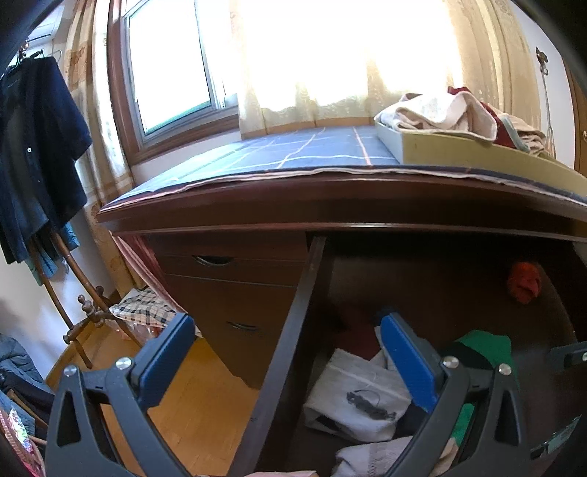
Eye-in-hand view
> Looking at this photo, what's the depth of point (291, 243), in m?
about 0.272 m
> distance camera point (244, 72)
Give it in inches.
about 22.4 in
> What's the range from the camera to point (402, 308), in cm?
about 23.1 cm
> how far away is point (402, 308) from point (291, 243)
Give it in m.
about 0.156 m
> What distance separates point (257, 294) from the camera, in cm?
about 34.8 cm
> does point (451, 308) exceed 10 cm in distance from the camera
yep
